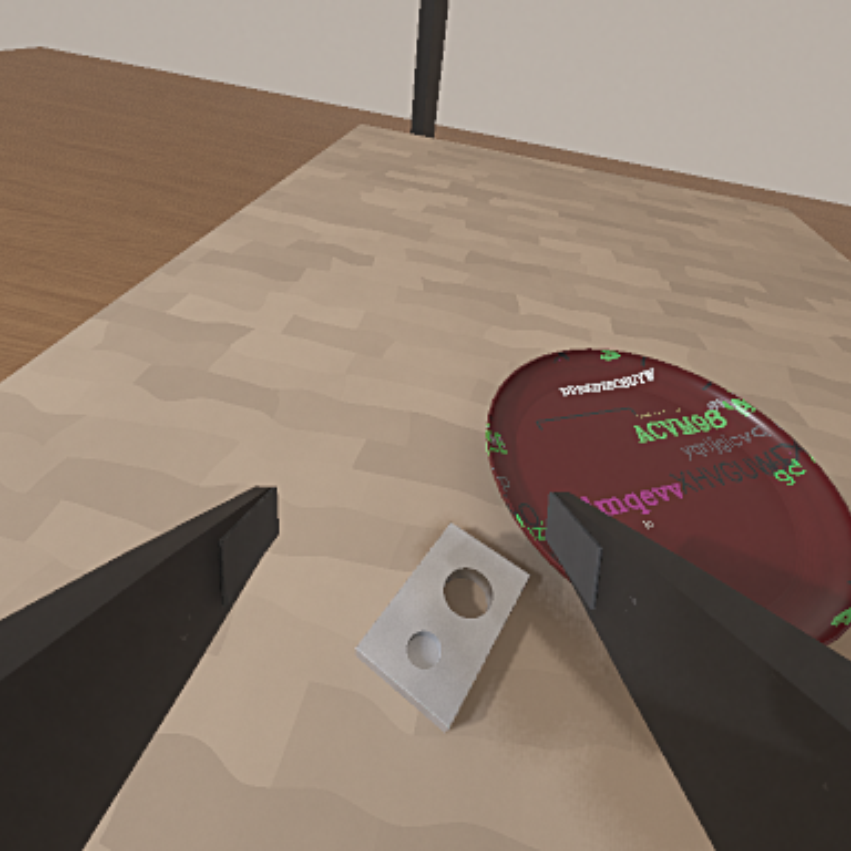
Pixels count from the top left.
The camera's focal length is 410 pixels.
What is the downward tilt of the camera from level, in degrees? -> roughly 47°
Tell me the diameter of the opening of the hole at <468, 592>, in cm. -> roughly 2.2 centimetres
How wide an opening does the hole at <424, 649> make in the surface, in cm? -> roughly 1.4 centimetres
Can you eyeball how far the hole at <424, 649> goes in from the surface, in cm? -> roughly 0.7 centimetres
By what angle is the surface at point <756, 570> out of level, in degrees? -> roughly 0°
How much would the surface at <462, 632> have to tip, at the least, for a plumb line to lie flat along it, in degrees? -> roughly 90°
